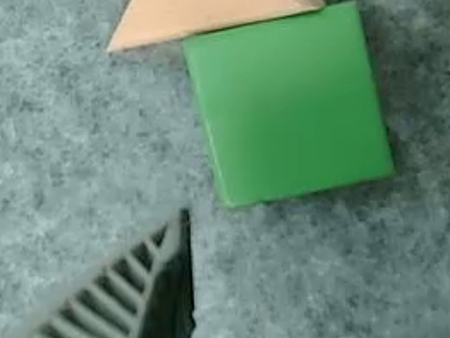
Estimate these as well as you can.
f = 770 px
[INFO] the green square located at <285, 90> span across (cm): 3.1
